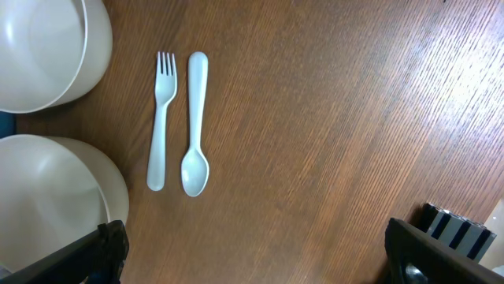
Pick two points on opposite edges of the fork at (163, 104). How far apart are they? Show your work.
Physical span: about 16.0 cm
Endpoints: (156, 190), (168, 53)
Span in pixels = sqrt((168 - 156)^2 + (190 - 53)^2) = 138 px
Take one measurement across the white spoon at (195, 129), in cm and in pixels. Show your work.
Physical span: about 16.2 cm
Endpoints: (195, 52), (195, 196)
Span in pixels = 196 - 52 = 144 px
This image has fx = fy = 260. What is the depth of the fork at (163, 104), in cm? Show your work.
Depth = focal length * physical span / span in pixels = 260 * 16.0 / 138 = 30.1 cm
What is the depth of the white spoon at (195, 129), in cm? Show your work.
Depth = focal length * physical span / span in pixels = 260 * 16.2 / 144 = 29.2 cm
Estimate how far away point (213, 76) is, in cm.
28.4
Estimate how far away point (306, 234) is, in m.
0.30
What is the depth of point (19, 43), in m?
0.30
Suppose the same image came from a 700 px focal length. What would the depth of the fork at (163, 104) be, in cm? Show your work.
Depth = focal length * physical span / span in pixels = 700 * 16.0 / 138 = 81.2 cm
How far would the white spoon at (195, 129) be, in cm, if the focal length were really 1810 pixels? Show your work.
Depth = focal length * physical span / span in pixels = 1810 * 16.2 / 144 = 203.6 cm
